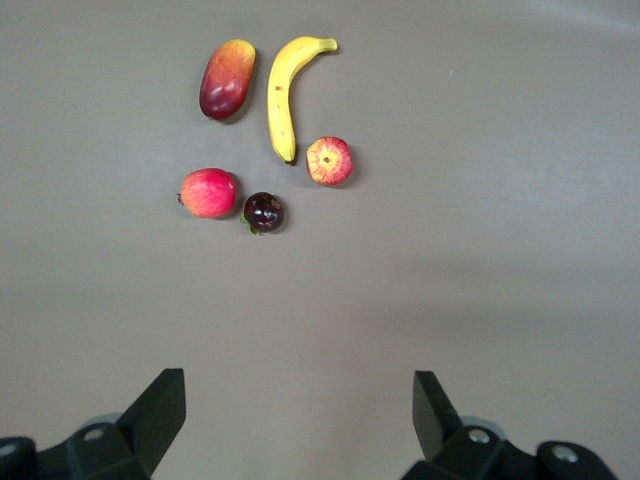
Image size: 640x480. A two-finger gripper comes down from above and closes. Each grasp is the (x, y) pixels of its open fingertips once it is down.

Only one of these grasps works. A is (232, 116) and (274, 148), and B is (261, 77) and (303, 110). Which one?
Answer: B

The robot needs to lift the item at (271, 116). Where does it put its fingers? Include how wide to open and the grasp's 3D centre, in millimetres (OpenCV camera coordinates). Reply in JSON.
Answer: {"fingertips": [[264, 86], [298, 99]], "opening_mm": 56, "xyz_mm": [-64, -231, 589]}

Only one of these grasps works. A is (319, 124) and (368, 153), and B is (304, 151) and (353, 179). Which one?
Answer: B

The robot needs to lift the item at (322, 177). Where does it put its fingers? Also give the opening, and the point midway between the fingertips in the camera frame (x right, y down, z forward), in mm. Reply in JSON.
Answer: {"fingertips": [[302, 164], [358, 162]], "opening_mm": 81, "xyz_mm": [10, -119, 570]}

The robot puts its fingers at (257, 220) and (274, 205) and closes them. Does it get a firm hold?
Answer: No

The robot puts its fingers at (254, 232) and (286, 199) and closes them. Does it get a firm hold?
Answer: Yes

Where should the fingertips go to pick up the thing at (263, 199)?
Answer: [[264, 185], [268, 238]]

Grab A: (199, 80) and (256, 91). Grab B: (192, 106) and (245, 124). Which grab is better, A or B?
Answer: A

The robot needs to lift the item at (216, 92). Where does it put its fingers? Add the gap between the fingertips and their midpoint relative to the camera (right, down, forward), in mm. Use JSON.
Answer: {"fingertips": [[201, 73], [257, 90]], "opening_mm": 88, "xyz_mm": [-140, -242, 575]}

